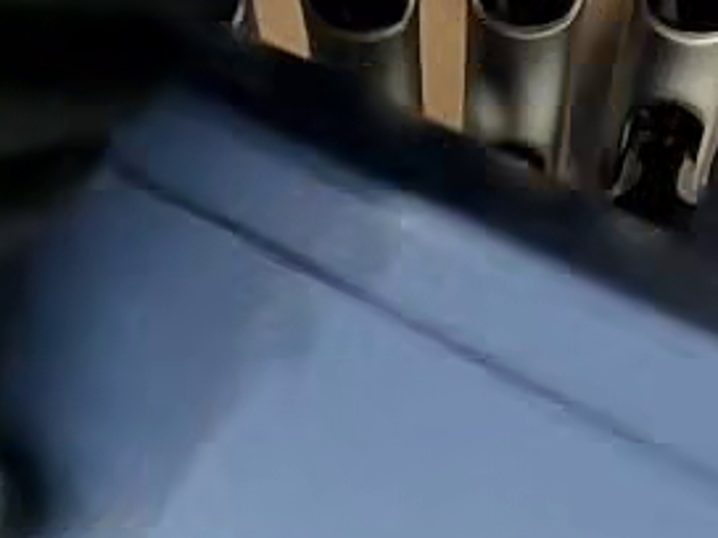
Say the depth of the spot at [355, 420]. Roughly 0.075 meters
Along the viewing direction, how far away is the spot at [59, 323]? Roughly 0.083 meters
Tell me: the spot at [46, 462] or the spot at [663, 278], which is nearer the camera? The spot at [663, 278]
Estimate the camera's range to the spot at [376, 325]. Roughly 0.071 meters
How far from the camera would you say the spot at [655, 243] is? Roughly 0.070 meters
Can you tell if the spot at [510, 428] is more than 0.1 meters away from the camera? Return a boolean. False
